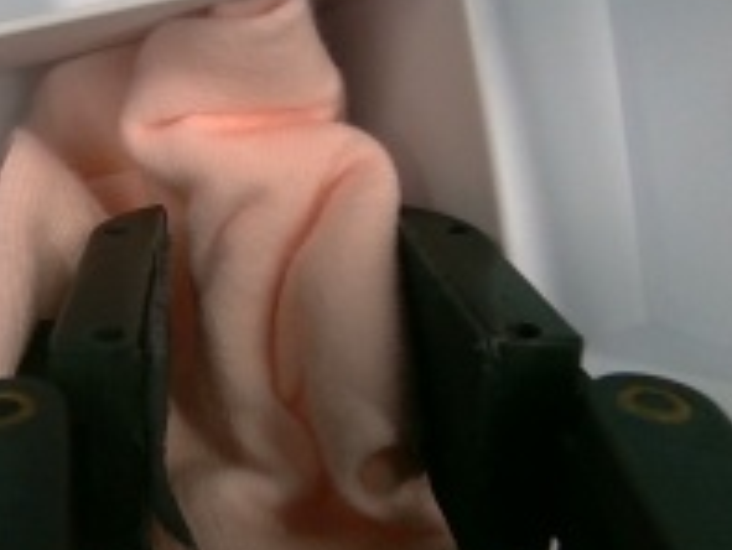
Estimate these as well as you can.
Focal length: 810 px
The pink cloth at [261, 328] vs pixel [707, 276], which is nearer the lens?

pink cloth at [261, 328]

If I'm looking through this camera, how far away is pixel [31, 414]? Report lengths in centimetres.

6.0

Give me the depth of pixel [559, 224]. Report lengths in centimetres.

15.9

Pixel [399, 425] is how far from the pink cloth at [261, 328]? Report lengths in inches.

0.6

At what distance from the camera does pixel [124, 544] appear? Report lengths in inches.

2.6

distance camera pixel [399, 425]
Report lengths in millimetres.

82

